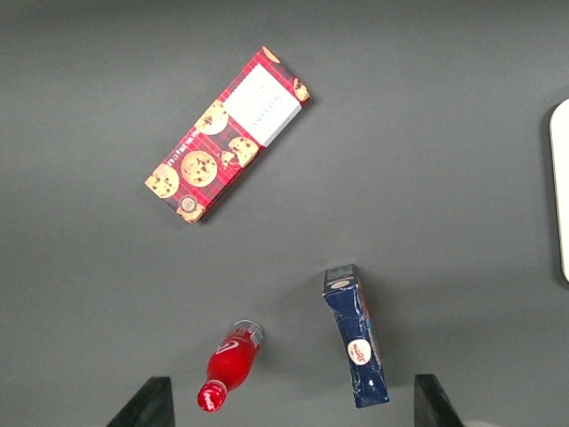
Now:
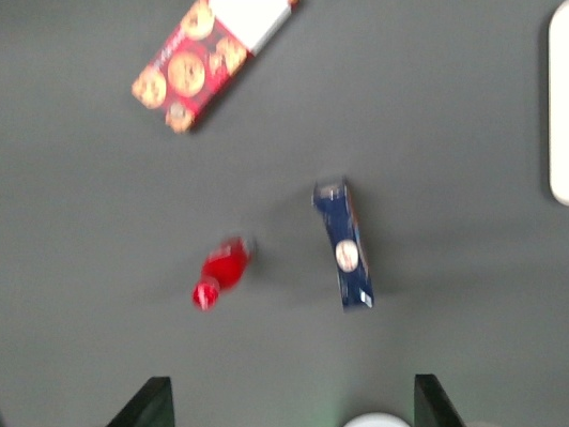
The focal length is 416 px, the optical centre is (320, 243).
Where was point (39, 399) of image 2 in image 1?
out of view
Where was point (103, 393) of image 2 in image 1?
out of view
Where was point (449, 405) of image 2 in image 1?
on the gripper
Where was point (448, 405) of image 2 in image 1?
on the gripper
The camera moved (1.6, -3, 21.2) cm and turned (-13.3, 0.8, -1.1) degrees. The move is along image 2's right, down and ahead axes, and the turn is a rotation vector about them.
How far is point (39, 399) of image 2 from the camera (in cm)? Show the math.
Same point in image 1: out of view, so can't triangulate
Depth by eye ≈ 71.7 cm
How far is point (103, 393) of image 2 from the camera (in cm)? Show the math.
Same point in image 1: out of view, so can't triangulate
Depth by eye ≈ 71.0 cm
